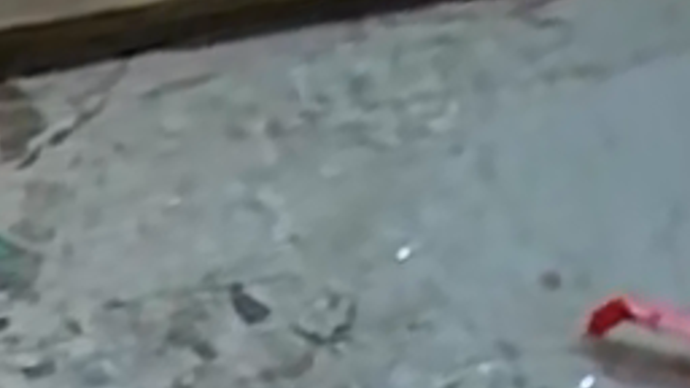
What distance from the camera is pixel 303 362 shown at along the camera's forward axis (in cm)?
39.9

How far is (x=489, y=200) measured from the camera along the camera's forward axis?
17.21 inches

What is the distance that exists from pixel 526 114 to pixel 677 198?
44 mm

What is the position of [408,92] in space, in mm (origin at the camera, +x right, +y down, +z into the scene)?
(16, -26, 454)

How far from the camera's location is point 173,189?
0.43 meters

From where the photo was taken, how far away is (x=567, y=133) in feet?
1.49

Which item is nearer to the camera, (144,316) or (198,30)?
(144,316)

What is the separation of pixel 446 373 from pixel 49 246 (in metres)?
0.10

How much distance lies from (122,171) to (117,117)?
0.02 m

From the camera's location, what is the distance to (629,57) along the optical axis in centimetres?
47.3

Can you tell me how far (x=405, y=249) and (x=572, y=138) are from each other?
0.06 m

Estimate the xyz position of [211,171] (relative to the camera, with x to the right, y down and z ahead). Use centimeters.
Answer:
(-3.3, -0.6, 43.6)

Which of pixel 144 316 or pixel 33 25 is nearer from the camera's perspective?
pixel 144 316

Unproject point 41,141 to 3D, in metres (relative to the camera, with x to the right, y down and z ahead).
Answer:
(-0.076, -0.013, 0.437)

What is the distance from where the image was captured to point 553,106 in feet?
1.51

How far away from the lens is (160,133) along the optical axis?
1.452 ft

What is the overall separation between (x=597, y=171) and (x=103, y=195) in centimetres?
12.4

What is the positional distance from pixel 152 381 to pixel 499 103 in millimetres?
124

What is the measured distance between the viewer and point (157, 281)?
1.351ft

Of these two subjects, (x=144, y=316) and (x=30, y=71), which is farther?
(x=30, y=71)

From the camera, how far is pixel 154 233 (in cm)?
42.2
